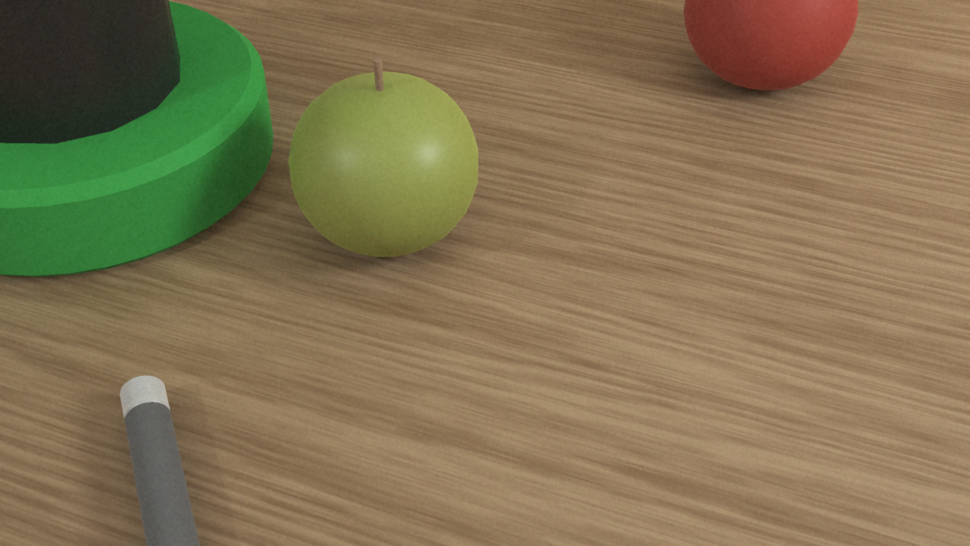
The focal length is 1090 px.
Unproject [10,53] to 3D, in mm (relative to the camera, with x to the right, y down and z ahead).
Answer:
(-143, -66, 328)

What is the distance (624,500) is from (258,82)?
0.647ft

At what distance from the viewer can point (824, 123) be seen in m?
0.424

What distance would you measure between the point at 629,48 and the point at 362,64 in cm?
11.4

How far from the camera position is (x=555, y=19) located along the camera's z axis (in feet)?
1.599

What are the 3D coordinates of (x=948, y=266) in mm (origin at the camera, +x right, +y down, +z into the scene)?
(153, -2, 360)

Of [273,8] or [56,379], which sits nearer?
[56,379]

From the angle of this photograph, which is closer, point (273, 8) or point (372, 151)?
point (372, 151)

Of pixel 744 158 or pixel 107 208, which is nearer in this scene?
pixel 107 208

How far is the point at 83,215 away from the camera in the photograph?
1.104 ft

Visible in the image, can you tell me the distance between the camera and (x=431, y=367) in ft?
1.061

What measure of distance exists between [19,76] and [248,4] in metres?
0.178

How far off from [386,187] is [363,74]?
0.045 metres

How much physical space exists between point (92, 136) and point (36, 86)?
0.079 feet

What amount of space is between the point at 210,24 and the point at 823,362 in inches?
9.89

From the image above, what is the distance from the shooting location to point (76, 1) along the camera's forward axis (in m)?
0.325

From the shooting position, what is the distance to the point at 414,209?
0.330 meters

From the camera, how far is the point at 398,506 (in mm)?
285

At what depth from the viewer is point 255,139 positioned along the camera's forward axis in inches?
14.88

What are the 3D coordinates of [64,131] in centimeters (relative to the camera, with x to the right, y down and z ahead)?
(-13.4, -4.5, 34.8)

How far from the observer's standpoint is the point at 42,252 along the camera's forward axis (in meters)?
0.342

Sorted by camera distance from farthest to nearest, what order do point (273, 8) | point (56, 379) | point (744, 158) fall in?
point (273, 8) > point (744, 158) > point (56, 379)

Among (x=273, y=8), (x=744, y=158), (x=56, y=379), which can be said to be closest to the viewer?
(x=56, y=379)
